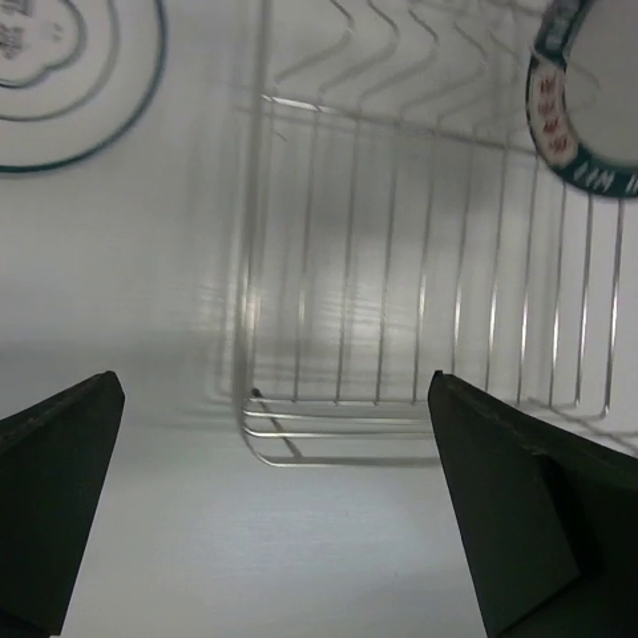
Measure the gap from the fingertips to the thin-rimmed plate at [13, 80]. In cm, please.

27.6

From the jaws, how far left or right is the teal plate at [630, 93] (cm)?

22.5 right

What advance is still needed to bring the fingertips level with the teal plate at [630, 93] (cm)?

24.3

